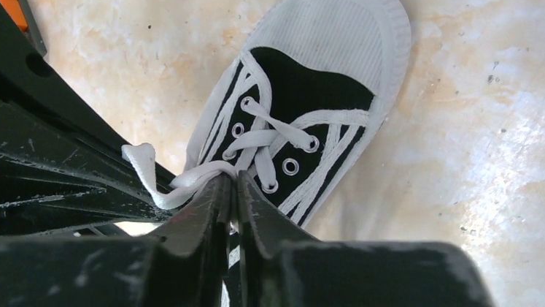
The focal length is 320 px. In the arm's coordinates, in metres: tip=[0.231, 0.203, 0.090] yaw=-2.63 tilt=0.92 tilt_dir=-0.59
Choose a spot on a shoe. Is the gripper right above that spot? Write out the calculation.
Shoe: at (301, 100)
Spot straight below the gripper: (292, 155)
Gap right in the picture ≈ 0.023 m
Gap up in the picture ≈ 0.037 m
Picture right, in the arm's axes = (cos(yaw), sin(yaw)) = (cos(-2.63), sin(-2.63)) = (-0.872, -0.490)
Picture up, in the arm's axes = (-sin(yaw), cos(yaw)) = (0.490, -0.872)
Move = gap right × picture right + gap up × picture up = 0.023 × (-0.872, -0.490) + 0.037 × (0.490, -0.872) = (-0.002, -0.044) m
Target = tip + move = (0.231, 0.203) + (-0.002, -0.044) = (0.229, 0.159) m
Length of the move = √((-0.002)² + (-0.044)²) = 0.044 m
Lined up (within 0.02 m)? 0.044 ≥ 0.02, so no
